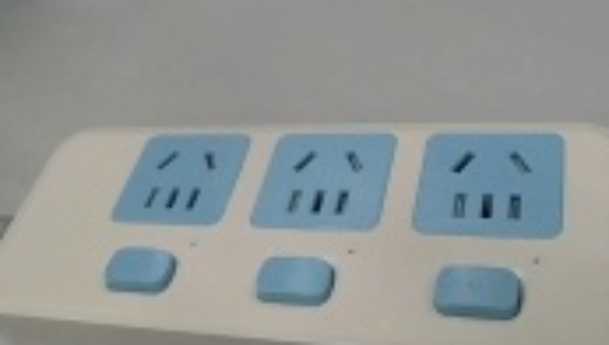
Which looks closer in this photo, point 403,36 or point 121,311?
point 121,311

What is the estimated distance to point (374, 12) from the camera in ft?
0.983

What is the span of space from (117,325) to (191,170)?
0.167ft

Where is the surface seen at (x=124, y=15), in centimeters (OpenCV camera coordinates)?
(-8.2, -7.1, 34.6)

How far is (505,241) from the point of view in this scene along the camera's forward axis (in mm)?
177

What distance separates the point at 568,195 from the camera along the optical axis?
0.182 metres

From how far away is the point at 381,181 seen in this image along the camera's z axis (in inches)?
7.79

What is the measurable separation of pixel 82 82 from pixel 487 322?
213 millimetres

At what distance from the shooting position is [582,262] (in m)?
0.169

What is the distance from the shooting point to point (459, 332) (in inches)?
6.45

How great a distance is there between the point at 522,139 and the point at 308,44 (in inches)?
4.70

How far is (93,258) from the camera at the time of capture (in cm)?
20.3

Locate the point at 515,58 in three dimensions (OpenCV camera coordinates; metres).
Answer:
(0.071, -0.039, 0.262)

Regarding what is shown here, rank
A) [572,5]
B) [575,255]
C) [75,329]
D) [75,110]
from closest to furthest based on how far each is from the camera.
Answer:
[575,255]
[75,329]
[572,5]
[75,110]

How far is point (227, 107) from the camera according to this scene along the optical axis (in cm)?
28.1

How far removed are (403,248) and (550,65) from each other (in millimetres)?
107

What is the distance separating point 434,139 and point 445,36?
0.283 feet

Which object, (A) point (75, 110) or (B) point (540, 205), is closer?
(B) point (540, 205)

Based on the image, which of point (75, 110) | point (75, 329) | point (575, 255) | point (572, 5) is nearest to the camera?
point (575, 255)

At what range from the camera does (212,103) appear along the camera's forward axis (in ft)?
0.935

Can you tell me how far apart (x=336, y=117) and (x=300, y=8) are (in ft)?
0.232

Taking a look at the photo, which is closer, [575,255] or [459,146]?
[575,255]

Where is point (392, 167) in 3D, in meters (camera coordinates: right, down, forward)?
(0.023, -0.001, 0.200)
